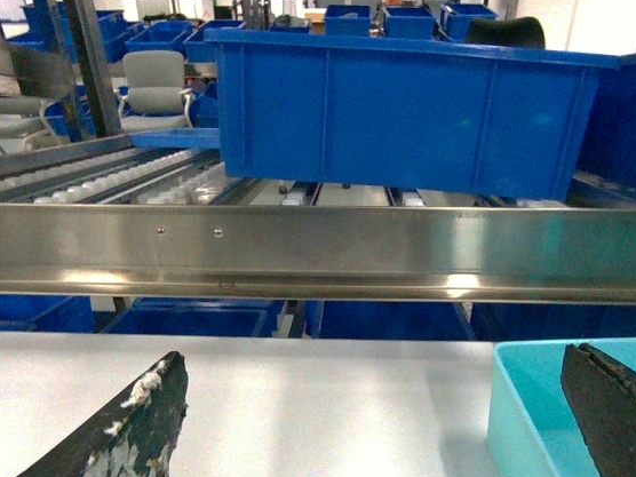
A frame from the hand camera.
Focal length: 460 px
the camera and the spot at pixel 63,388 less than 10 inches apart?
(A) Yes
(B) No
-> (B) No
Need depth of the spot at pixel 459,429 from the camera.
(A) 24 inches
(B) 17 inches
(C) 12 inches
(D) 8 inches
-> (B) 17 inches
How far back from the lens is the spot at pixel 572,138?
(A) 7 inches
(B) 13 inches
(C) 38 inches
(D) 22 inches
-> (D) 22 inches
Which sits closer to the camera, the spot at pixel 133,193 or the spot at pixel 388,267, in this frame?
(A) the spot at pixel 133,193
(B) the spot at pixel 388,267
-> (B) the spot at pixel 388,267
